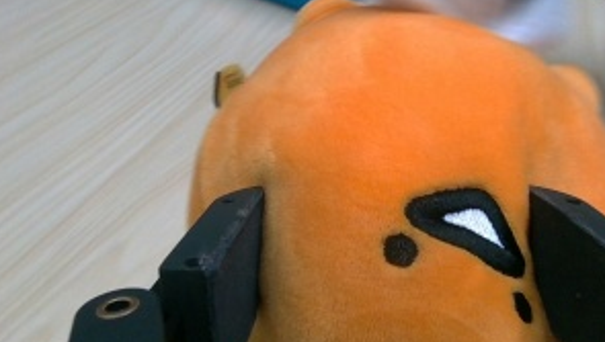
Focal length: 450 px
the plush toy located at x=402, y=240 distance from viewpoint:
8 cm.
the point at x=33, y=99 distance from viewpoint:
26 cm.
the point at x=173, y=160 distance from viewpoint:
22 cm.
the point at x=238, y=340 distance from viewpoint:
8 cm.
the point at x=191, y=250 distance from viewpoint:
7 cm.
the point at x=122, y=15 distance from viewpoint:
34 cm.
